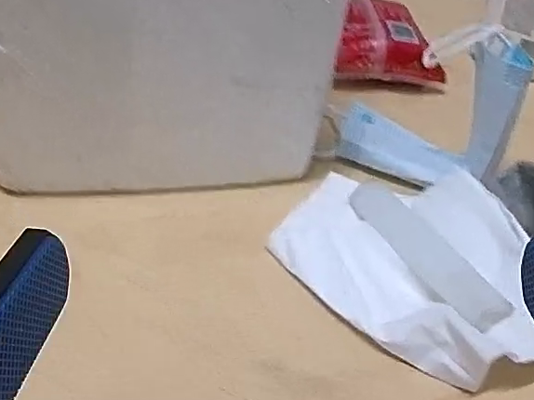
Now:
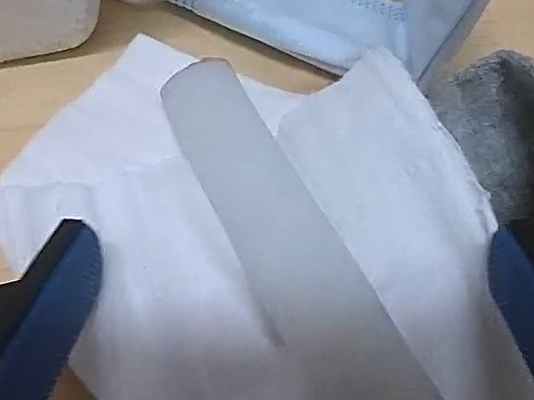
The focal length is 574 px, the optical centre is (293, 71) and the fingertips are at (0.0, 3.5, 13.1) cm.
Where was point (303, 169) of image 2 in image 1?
[428, 220]
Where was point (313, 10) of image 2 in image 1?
[421, 159]
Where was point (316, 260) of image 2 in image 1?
[440, 254]
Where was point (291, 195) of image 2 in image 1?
[424, 231]
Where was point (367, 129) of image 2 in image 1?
[455, 201]
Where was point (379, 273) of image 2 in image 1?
[469, 259]
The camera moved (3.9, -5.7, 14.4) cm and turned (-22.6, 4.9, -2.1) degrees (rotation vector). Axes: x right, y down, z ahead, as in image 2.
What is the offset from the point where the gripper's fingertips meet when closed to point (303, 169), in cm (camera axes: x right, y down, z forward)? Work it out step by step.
In image 1: (428, 220)
Lens distortion: too large to triangulate
Depth by eye ≈ 13.8 cm
Right of the camera = (x − centre x) × depth / focal length = (303 − 293) × 13.8 / 574 = 0.2 cm
Down from the camera = (y − centre y) × depth / focal length = (169 − 71) × 13.8 / 574 = 2.4 cm
From the fingertips = (right, down, depth) − fingertips = (0.2, 2.4, 13.8) − (0.0, 3.5, 13.1) = (0.2, -1.1, 0.7) cm
Between the fingers? maybe
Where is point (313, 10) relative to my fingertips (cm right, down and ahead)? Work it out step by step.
In image 1: (421, 159)
Lens distortion: too large to triangulate
Depth by eye ≈ 18.0 cm
Right of the camera = (x − centre x) × depth / focal length = (313 − 293) × 18.0 / 574 = 0.6 cm
Down from the camera = (y − centre y) × depth / focal length = (10 − 71) × 18.0 / 574 = -1.9 cm
From the fingertips = (right, down, depth) − fingertips = (0.6, -1.9, 18.0) − (0.0, 3.5, 13.1) = (0.6, -5.4, 4.9) cm
Between the fingers? no
